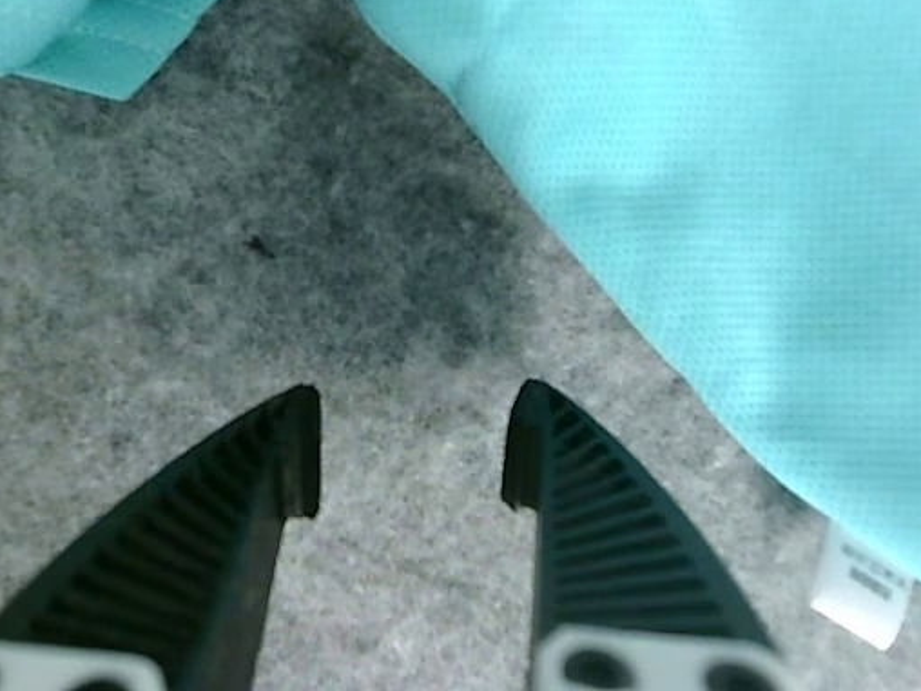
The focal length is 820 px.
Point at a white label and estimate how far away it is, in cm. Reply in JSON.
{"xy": [862, 584], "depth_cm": 14.5}
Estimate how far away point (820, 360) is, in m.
0.135
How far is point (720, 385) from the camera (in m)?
0.136
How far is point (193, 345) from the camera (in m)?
0.137
